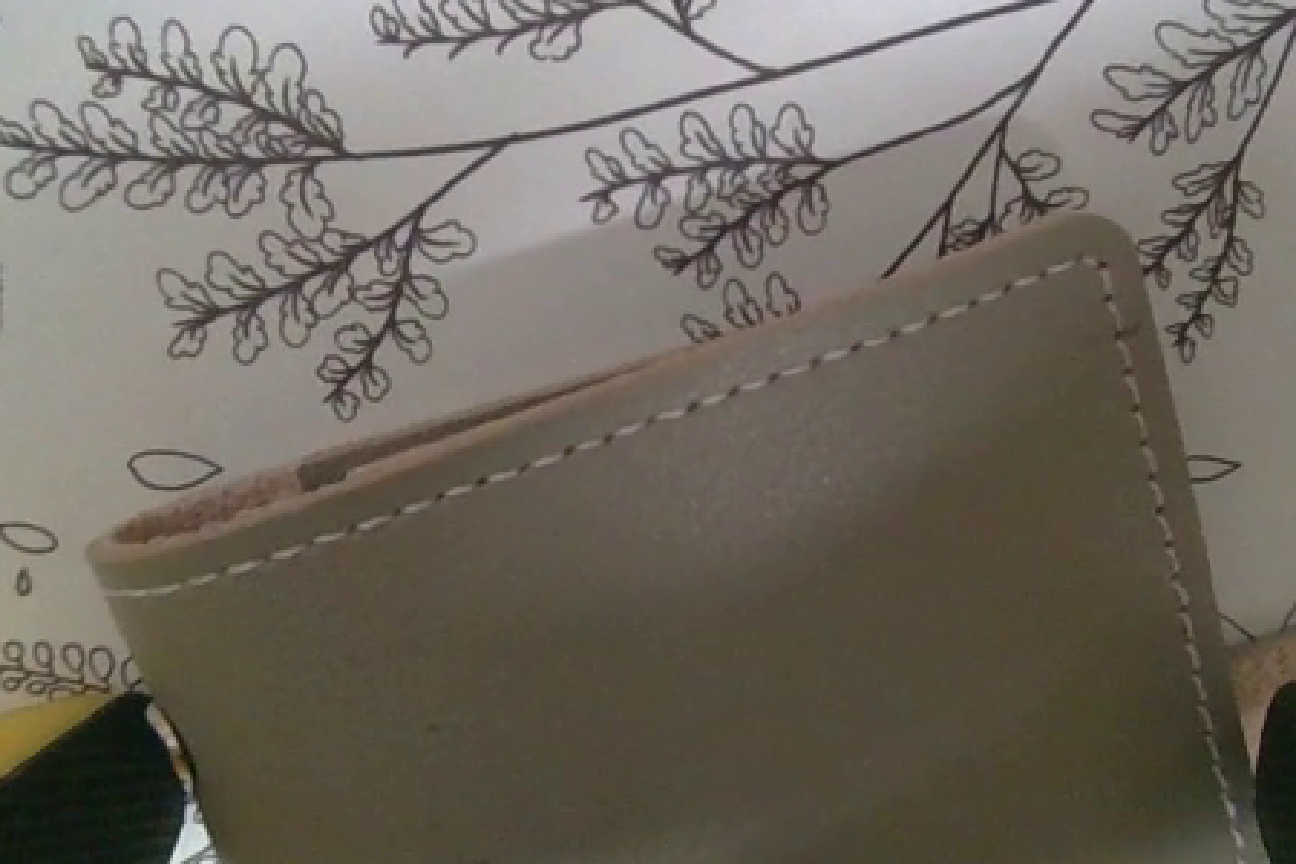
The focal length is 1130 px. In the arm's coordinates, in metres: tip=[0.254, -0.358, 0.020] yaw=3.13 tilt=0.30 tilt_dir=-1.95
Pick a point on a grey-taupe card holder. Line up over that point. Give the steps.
Grey-taupe card holder: at (767, 672)
Where the gripper would land: (711, 740)
Error right in the image ≈ 0.003 m
Error up in the image ≈ 0.011 m
Image right, in the arm's axes = (cos(yaw), sin(yaw)) = (cos(3.13), sin(3.13)) = (-1.000, 0.012)
Image up, in the arm's axes = (-sin(yaw), cos(yaw)) = (-0.012, -1.000)
Move = error right × image right + error up × image up = 0.003 × (-1.000, 0.012) + 0.011 × (-0.012, -1.000) = (-0.003, -0.011) m
New position = tip + move = (0.254, -0.358) + (-0.003, -0.011) = (0.251, -0.369) m
Distance to move = √((-0.003)² + (-0.011)²) = 0.011 m
Already lined up (within 0.02 m)? 0.011 < 0.02, so yes
